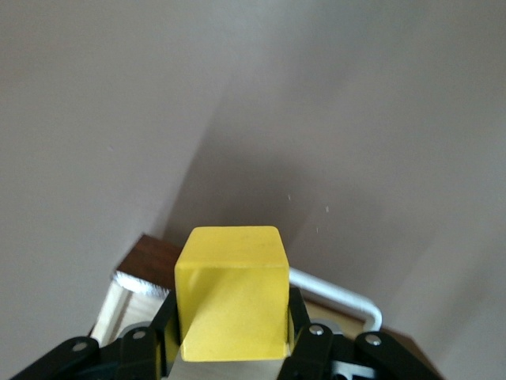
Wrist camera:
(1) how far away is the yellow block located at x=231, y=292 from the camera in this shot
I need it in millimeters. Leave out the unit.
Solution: 135
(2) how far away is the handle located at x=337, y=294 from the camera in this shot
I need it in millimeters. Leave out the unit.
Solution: 280
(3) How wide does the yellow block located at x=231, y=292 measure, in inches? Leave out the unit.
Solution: 2.0
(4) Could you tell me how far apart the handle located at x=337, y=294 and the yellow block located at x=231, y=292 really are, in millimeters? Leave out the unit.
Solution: 176
